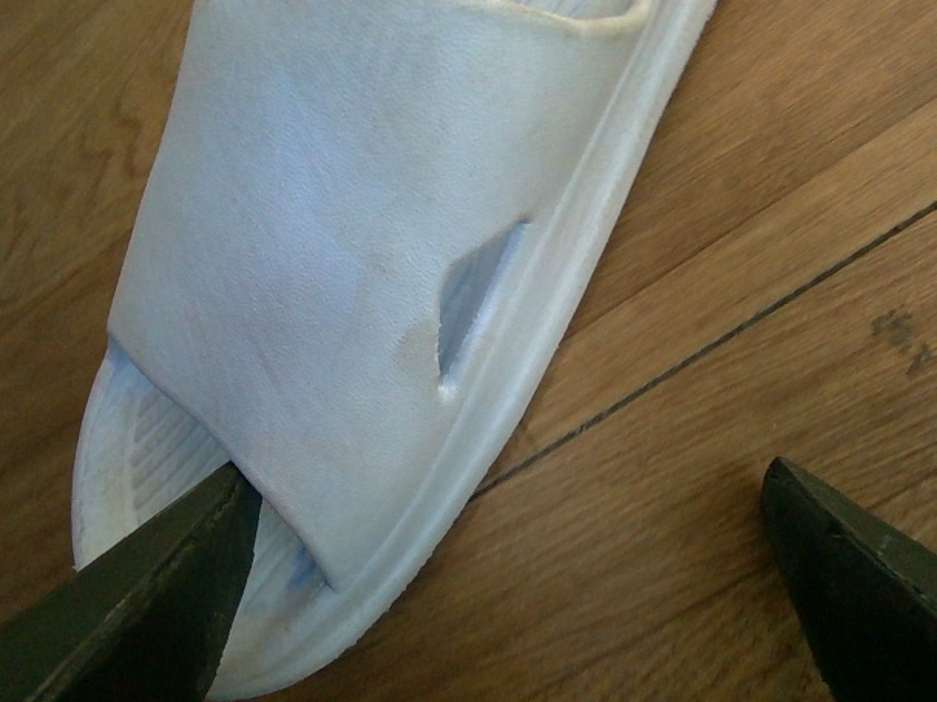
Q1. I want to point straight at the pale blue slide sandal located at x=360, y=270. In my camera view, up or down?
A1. up

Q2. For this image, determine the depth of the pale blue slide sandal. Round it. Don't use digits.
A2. nine centimetres

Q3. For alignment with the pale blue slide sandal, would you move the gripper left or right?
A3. left

